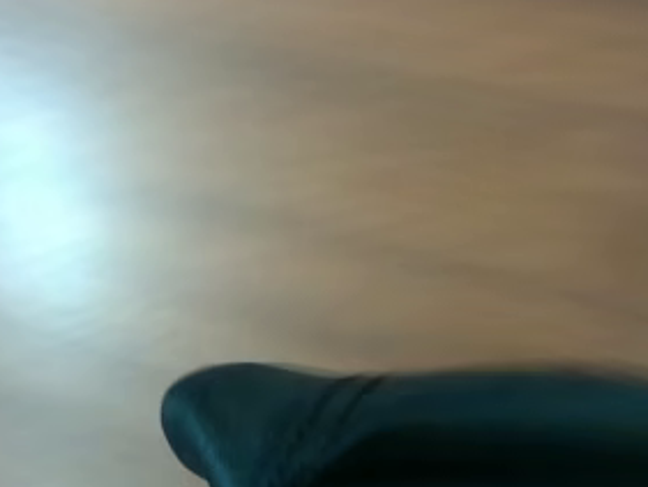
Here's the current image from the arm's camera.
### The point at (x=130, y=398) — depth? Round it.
0.27 m.

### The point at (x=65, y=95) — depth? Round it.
0.29 m.

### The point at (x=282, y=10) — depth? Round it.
0.28 m.

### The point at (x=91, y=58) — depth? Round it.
0.29 m.

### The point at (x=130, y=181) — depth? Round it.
0.28 m.

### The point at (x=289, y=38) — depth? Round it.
0.28 m.

